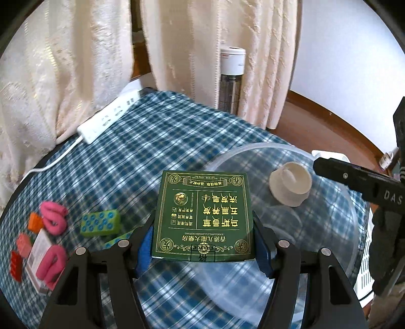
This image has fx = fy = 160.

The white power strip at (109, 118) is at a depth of 30.4 cm.
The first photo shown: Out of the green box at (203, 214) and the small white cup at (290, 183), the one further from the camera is the small white cup.
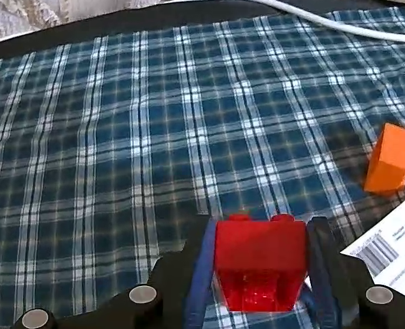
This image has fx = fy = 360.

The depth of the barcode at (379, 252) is 16.1 cm.
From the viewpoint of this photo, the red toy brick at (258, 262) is 11.0 cm away.
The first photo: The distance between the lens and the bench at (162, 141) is 26.5 cm.
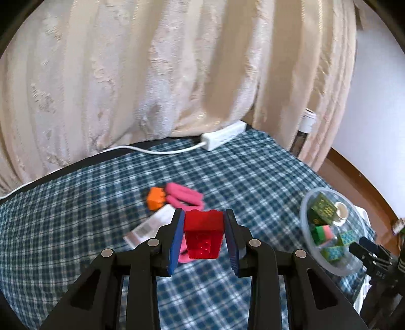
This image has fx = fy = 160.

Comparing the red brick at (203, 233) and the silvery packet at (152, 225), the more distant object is the silvery packet.
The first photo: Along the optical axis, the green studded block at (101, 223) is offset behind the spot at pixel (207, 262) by 7.6 cm.
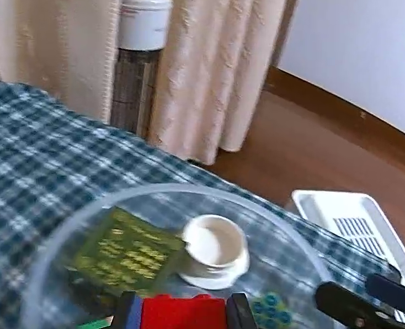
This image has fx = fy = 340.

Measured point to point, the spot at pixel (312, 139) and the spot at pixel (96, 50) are 178.1 cm apart.
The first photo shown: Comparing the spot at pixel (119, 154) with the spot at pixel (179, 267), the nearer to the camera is the spot at pixel (179, 267).
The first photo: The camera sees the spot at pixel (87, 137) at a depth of 26.6 cm.
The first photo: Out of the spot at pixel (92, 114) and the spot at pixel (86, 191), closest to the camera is the spot at pixel (86, 191).
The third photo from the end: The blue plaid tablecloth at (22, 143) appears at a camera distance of 24.6 cm.
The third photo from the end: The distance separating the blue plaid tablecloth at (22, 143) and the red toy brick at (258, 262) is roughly 20.8 cm.
